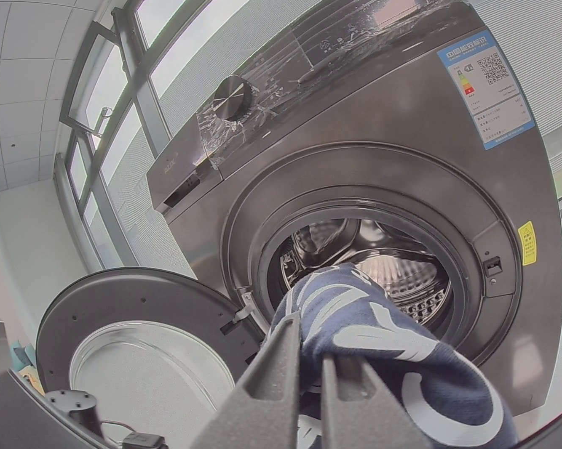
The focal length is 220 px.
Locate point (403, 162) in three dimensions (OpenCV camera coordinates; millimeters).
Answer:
(129, -64, 202)

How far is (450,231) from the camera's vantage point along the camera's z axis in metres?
0.206

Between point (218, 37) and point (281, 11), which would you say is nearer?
point (281, 11)

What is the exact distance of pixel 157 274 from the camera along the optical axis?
348 mm

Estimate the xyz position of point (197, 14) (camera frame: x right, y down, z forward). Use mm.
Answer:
(-611, -1383, 1033)

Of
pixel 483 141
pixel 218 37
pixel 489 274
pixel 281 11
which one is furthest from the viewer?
pixel 218 37

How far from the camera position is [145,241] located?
2.051m

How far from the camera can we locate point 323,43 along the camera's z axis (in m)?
0.183

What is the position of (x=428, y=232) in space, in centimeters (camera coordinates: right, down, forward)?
(16.5, 1.3, 21.4)

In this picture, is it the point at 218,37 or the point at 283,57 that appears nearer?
the point at 283,57

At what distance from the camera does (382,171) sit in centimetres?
21.9

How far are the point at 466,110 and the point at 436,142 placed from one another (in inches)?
1.79

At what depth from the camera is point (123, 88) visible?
1481 mm

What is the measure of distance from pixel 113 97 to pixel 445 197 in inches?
99.10

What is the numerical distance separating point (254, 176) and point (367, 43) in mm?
211

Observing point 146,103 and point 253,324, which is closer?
point 253,324

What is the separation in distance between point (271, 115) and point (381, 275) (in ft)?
1.725

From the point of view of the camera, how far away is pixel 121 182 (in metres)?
2.010

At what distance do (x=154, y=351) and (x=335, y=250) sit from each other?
49.1 cm

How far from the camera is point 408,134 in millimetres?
186

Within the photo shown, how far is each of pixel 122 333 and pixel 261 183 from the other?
1.094 ft

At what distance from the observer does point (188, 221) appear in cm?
39.8

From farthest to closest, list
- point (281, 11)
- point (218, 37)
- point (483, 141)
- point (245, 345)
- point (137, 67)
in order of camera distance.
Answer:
point (137, 67)
point (218, 37)
point (281, 11)
point (245, 345)
point (483, 141)
